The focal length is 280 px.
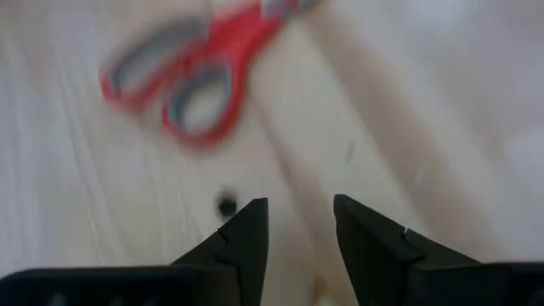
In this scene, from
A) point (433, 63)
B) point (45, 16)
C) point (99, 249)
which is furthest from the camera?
point (45, 16)

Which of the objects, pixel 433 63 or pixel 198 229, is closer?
pixel 198 229

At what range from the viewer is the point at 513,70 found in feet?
0.510

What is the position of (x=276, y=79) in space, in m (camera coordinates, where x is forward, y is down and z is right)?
(0.158, -0.044, 0.001)

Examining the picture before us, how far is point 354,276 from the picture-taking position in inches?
3.45

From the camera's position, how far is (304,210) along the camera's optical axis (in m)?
0.135

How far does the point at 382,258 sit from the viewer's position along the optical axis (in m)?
0.069

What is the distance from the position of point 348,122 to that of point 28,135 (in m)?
0.177

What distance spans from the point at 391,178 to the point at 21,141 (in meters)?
0.201

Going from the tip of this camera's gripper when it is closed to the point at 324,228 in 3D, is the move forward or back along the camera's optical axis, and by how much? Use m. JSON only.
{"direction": "forward", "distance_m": 0.023}

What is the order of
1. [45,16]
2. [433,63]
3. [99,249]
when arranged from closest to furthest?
[99,249] → [433,63] → [45,16]

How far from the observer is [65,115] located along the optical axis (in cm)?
15.6

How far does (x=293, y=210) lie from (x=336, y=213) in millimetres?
34

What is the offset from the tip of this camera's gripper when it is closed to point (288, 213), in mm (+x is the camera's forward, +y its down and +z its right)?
(25, 9, -3)

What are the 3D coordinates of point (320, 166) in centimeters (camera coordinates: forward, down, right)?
(14.2, 0.5, 2.4)

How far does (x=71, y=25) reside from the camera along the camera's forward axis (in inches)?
6.92

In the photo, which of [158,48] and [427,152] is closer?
[427,152]

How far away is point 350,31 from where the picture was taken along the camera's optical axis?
0.167m

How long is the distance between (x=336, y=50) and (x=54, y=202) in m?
0.174

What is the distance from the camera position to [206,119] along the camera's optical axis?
0.152m

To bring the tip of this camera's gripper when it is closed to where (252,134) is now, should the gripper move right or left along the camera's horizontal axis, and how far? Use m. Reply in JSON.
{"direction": "left", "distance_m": 0.022}

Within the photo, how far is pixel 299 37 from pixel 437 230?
0.130 metres

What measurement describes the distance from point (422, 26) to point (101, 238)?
0.215 m

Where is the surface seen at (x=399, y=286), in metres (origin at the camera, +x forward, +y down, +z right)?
(0.062, 0.029, 0.028)

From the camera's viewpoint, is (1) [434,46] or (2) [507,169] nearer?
(2) [507,169]

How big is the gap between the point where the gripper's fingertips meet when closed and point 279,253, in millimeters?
34

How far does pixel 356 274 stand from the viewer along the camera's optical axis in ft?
0.281
